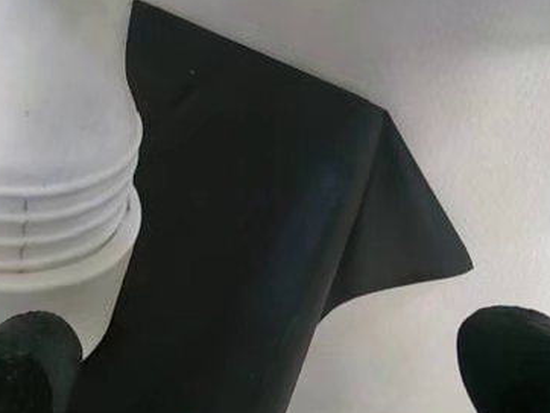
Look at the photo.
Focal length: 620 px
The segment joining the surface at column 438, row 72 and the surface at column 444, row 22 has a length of 2.6 cm.
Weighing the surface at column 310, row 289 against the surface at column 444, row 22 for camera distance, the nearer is the surface at column 310, row 289.
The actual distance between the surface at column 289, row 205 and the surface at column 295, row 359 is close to 7.7 cm.
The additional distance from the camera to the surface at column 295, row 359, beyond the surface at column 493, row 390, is 13.1 cm.
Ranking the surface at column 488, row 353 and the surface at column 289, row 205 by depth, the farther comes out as the surface at column 289, row 205.
